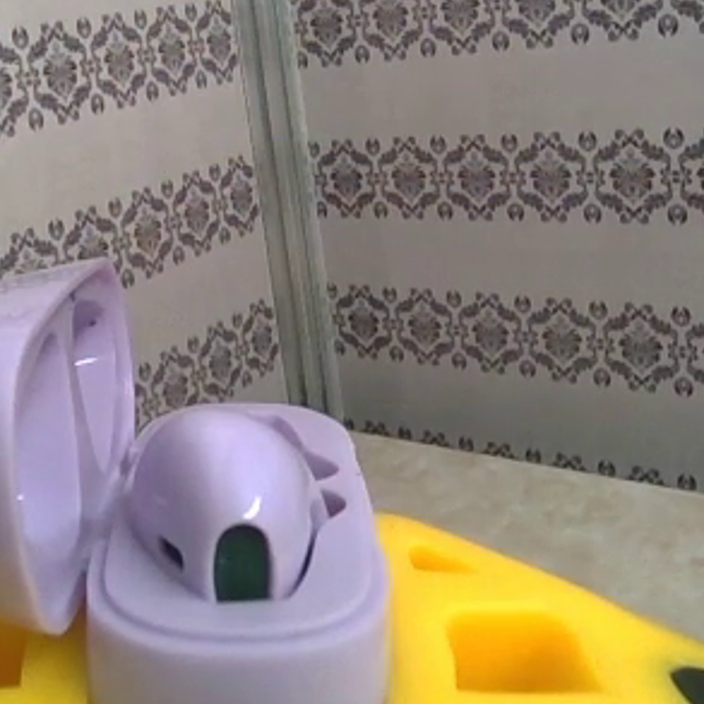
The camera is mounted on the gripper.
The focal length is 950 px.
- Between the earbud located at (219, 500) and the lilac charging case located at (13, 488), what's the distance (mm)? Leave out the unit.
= 13
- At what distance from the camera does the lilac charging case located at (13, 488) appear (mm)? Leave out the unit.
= 57
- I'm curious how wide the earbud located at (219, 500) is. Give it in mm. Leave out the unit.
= 14
